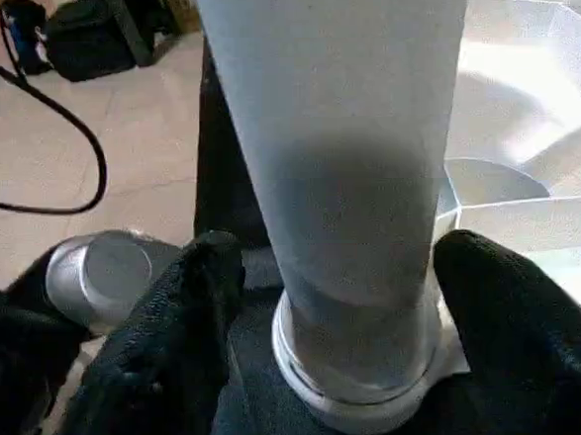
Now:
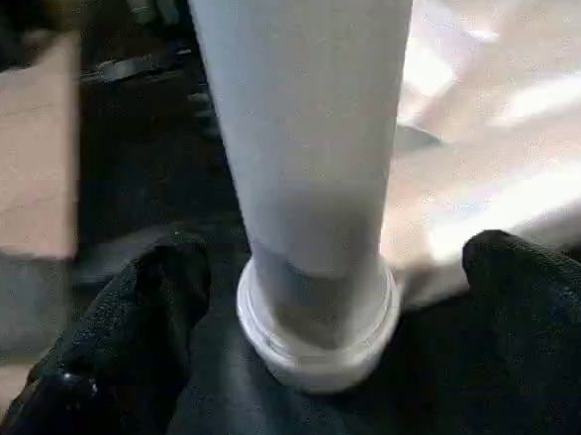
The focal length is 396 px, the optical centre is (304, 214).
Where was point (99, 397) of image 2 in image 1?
on the gripper
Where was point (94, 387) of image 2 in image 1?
on the gripper
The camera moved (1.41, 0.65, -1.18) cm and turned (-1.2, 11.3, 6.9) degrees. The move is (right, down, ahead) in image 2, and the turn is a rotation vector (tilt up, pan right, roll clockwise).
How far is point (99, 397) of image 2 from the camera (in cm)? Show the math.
Same point in image 1: it moves with the camera, so can't triangulate
Estimated depth ≈ 5.7 cm
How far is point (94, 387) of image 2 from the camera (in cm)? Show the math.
Same point in image 1: it moves with the camera, so can't triangulate
Estimated depth ≈ 5.7 cm
